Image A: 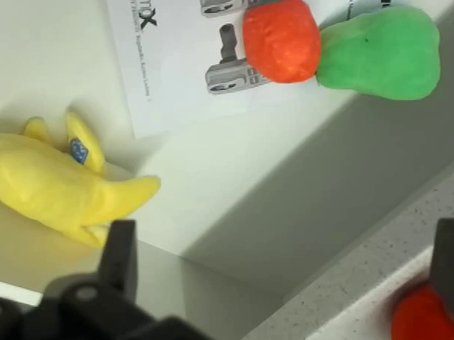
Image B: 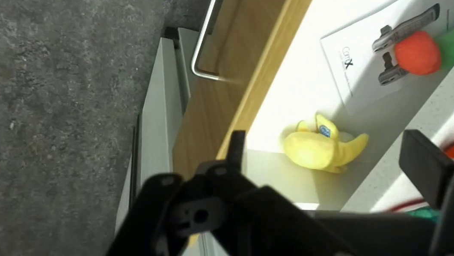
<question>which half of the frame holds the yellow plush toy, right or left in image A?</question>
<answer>left</answer>
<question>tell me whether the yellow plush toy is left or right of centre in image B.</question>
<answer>right</answer>
